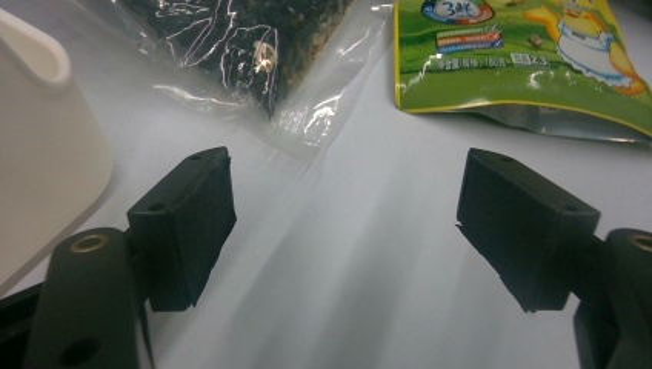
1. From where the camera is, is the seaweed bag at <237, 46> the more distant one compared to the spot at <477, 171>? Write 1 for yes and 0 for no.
1
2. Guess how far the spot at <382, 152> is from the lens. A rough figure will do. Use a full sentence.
The distance between the camera and the spot at <382, 152> comes out to 16 centimetres.
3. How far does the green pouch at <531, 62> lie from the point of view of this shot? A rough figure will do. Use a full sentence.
The distance between the lens and the green pouch at <531, 62> is 16 centimetres.
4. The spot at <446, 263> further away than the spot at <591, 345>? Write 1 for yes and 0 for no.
1
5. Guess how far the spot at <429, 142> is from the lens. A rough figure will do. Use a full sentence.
The spot at <429, 142> appears at a camera distance of 16 centimetres.
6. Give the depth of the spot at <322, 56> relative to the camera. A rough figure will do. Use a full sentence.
The distance from the camera to the spot at <322, 56> is 19 centimetres.
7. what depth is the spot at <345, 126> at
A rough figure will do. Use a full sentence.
The z-distance from the camera to the spot at <345, 126> is 16 centimetres.
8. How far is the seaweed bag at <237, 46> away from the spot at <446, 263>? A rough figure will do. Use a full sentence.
The seaweed bag at <237, 46> and the spot at <446, 263> sit about 13 centimetres from each other.
